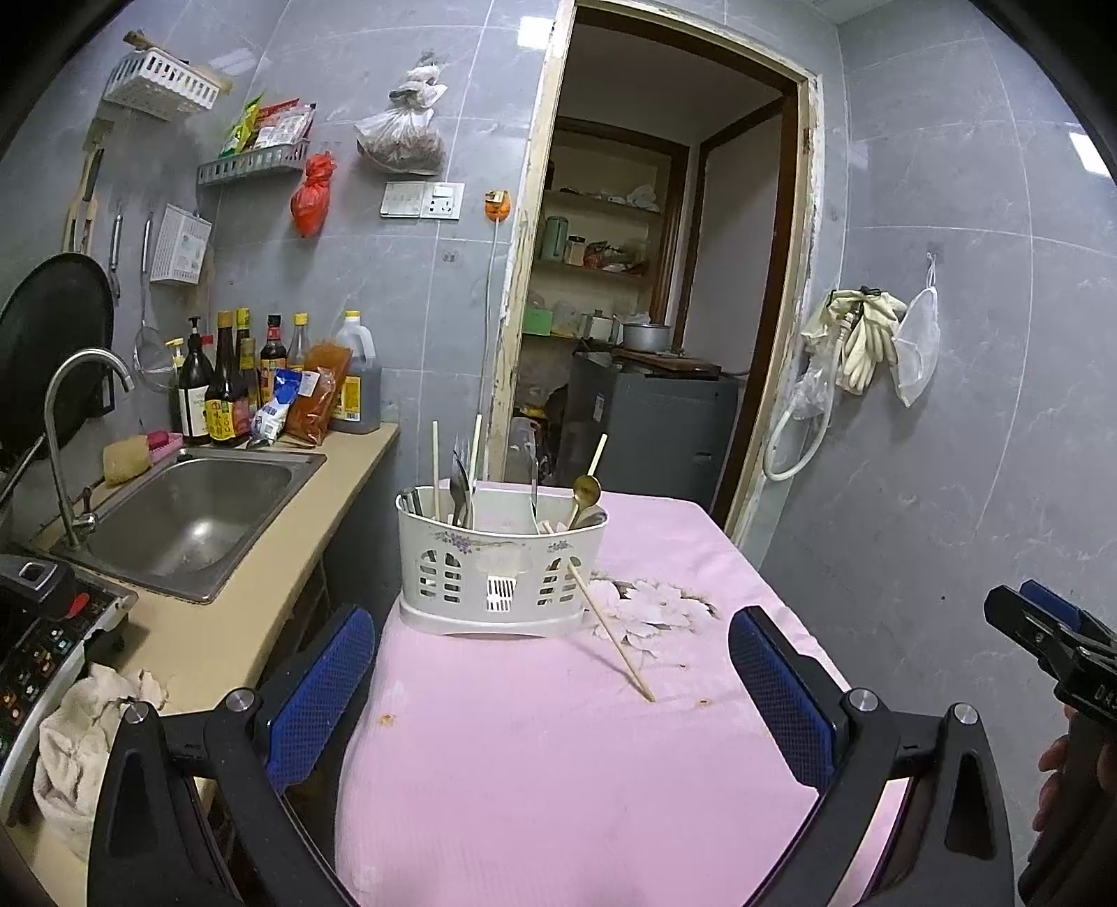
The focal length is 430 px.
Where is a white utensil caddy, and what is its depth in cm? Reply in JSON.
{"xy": [498, 578], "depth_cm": 36.3}
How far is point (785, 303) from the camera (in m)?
0.957
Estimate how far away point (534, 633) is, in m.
0.405
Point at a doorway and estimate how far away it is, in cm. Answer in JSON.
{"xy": [607, 133], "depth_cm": 164.0}
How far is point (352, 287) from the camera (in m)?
0.787
